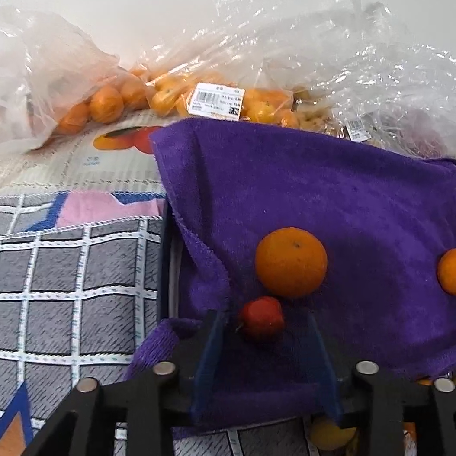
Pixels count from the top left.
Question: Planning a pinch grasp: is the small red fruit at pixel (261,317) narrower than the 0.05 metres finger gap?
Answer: yes

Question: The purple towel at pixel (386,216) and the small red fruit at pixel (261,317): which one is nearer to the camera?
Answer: the small red fruit

